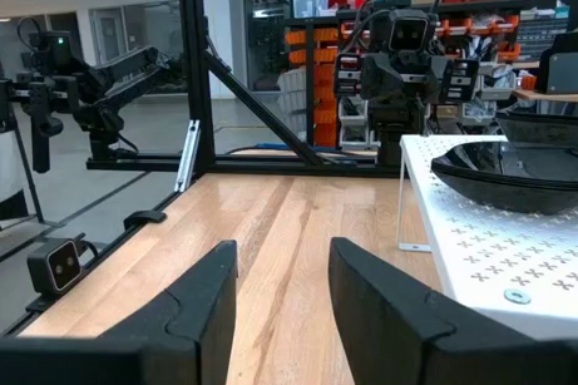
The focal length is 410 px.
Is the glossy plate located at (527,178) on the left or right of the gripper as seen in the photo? right
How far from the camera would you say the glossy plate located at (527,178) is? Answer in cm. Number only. 22.2
